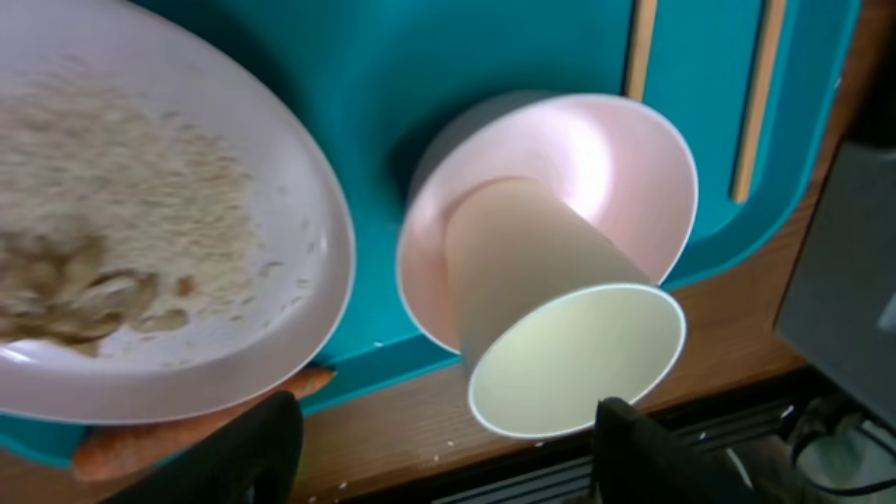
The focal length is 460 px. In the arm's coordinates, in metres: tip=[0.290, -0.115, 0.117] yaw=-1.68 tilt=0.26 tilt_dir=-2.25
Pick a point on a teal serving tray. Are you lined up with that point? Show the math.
Teal serving tray: pixel (378, 67)
Going straight down, the gripper lands at: (399, 229)
Gap right in the picture ≈ -0.001 m
Gap up in the picture ≈ 0.044 m
Picture right, in the arm's axes = (cos(yaw), sin(yaw)) = (cos(-1.68), sin(-1.68)) = (-0.109, -0.994)
Picture up, in the arm's axes = (-sin(yaw), cos(yaw)) = (0.994, -0.109)
Move = gap right * picture right + gap up * picture up = -0.001 * (-0.109, -0.994) + 0.044 * (0.994, -0.109) = (0.044, -0.004) m
Target = tip + move = (0.290, -0.115) + (0.044, -0.004) = (0.334, -0.119) m
Distance to move = sqrt(0.044^2 + (-0.004)^2) = 0.044 m
Lined up (within 0.02 m)? 0.044 >= 0.02, so no
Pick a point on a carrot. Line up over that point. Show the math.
Carrot: pixel (119, 450)
Going straight down, the gripper lands at: (399, 229)
Gap right in the picture ≈ -0.143 m
Gap up in the picture ≈ -0.126 m
Picture right, in the arm's axes = (cos(yaw), sin(yaw)) = (cos(-1.68), sin(-1.68)) = (-0.109, -0.994)
Picture up, in the arm's axes = (-sin(yaw), cos(yaw)) = (0.994, -0.109)
Move = gap right * picture right + gap up * picture up = -0.143 * (-0.109, -0.994) + (-0.126) * (0.994, -0.109) = (-0.110, 0.156) m
Target = tip + move = (0.290, -0.115) + (-0.110, 0.156) = (0.180, 0.041) m
Distance to move = sqrt((-0.110)^2 + 0.156^2) = 0.191 m
Lined up already (within 0.02 m)? 0.191 >= 0.02, so no
